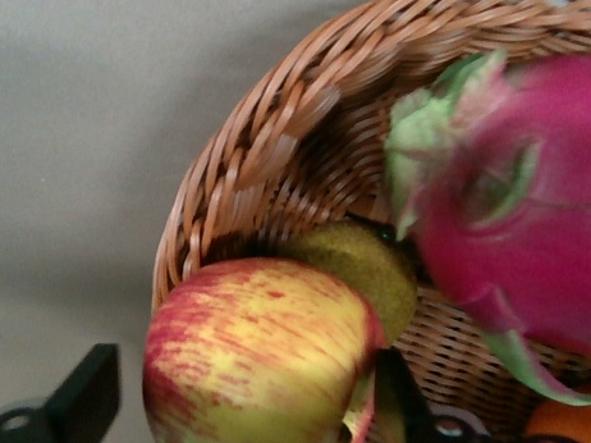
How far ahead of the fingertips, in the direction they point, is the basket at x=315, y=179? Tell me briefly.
Close to 4.9 cm.
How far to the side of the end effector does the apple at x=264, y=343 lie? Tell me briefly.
Just about 0.7 cm right.
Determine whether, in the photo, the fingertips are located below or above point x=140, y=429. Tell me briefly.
In the photo, the fingertips are above point x=140, y=429.
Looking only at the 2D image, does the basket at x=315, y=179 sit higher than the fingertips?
Yes.
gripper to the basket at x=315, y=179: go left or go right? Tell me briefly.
Right, as far as I can tell.
